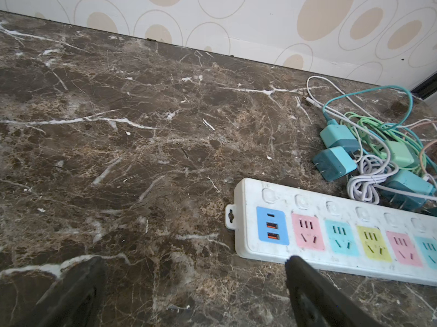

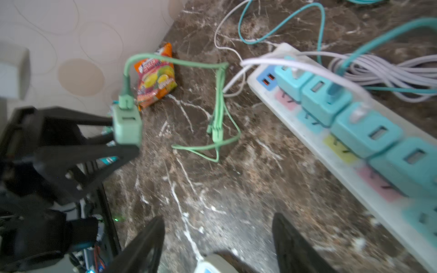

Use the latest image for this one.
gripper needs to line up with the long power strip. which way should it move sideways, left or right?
right
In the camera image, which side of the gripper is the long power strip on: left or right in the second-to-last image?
right
